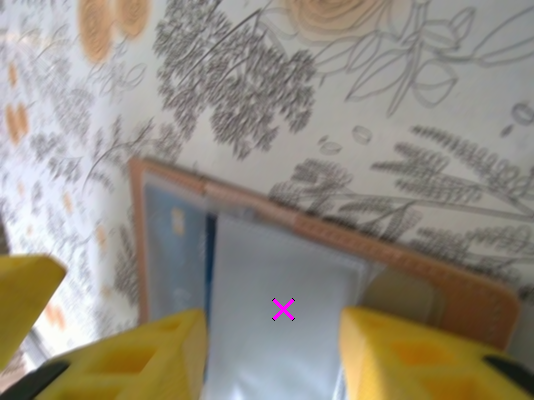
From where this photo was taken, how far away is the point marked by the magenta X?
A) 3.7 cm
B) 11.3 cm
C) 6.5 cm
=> B) 11.3 cm
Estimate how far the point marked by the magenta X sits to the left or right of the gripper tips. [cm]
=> right by 0.4 cm
